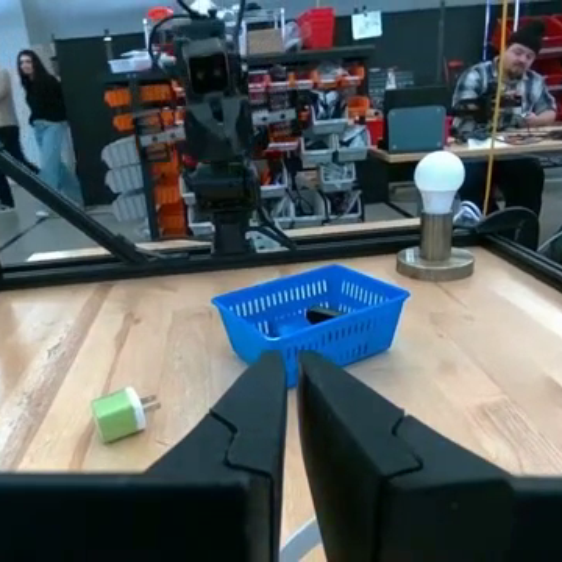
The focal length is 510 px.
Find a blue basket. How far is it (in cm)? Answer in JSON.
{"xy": [261, 309], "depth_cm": 51.0}
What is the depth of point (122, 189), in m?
2.701
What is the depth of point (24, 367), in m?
0.507
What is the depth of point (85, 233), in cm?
72.7
